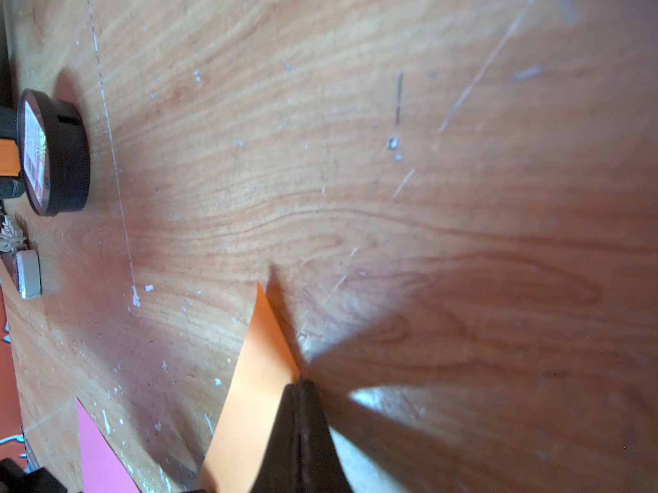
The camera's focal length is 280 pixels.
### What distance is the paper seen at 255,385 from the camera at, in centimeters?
11.2

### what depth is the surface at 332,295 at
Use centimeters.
9.0

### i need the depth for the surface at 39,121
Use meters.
0.163

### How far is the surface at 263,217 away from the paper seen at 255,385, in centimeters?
6.4

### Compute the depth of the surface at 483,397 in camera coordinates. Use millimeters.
72

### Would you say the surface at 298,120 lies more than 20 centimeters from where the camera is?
nope

